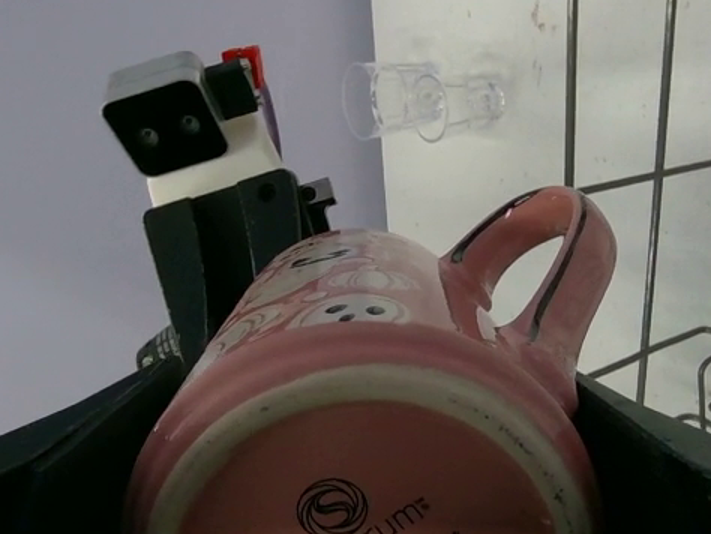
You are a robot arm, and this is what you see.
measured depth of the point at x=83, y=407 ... 10 cm
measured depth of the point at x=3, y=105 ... 63 cm
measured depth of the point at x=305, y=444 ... 8 cm
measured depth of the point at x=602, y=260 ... 13 cm
